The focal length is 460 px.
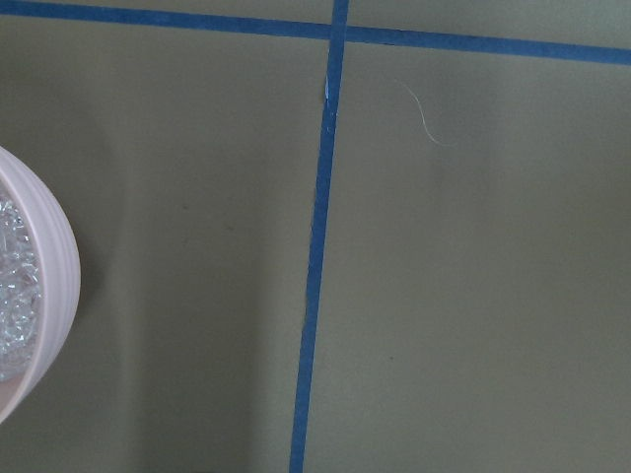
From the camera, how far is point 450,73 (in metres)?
0.31

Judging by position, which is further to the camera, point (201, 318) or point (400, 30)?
point (201, 318)

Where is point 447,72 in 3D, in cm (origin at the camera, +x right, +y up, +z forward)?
(8.7, 10.9, 30.6)

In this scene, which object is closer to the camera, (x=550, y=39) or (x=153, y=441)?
(x=550, y=39)

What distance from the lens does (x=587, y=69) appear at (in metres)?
0.30

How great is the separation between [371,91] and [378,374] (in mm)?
199

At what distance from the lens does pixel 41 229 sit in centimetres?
23.9

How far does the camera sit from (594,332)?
318 mm

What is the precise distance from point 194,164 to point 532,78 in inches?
9.30

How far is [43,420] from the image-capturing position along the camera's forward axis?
0.34 metres

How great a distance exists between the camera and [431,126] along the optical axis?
1.014ft

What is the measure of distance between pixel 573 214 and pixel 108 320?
33.5 centimetres

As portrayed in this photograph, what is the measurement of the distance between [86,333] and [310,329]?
0.535 feet

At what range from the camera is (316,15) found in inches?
12.04

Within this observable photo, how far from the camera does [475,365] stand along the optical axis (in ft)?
1.06

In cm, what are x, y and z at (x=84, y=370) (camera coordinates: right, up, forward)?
(-17.0, -9.9, 33.4)

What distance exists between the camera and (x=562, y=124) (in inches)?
12.04

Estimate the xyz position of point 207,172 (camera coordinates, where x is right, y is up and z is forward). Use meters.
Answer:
(-0.076, 0.043, 0.318)

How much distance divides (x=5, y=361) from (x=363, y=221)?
0.25m

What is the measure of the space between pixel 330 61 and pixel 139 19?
0.439ft
